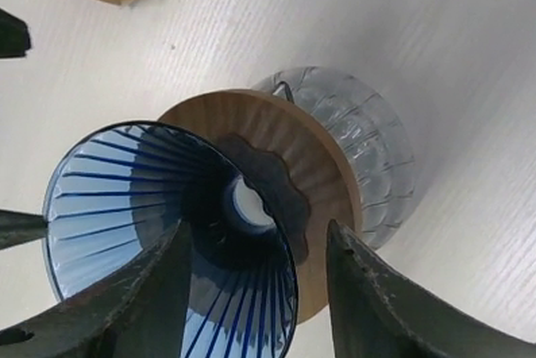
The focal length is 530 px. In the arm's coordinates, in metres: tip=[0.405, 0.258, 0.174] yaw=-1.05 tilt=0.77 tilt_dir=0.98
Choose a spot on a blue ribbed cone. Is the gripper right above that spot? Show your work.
Blue ribbed cone: pixel (139, 177)
Spot straight below the gripper: (314, 193)
Offset right in the image ≈ -0.061 m
Offset up in the image ≈ 0.005 m
Image right, in the arm's axes = (cos(yaw), sin(yaw)) = (cos(-1.05), sin(-1.05)) = (0.498, -0.867)
Image up, in the arm's axes = (-sin(yaw), cos(yaw)) = (0.867, 0.498)
Move = offset right * image right + offset up * image up = -0.061 * (0.498, -0.867) + 0.005 * (0.867, 0.498) = (-0.026, 0.055) m
Goal = tip + move = (0.405, 0.258) + (-0.026, 0.055) = (0.379, 0.313) m
Distance to move = sqrt((-0.026)^2 + 0.055^2) = 0.061 m
Lined up (within 0.02 m)? 0.061 >= 0.02, so no
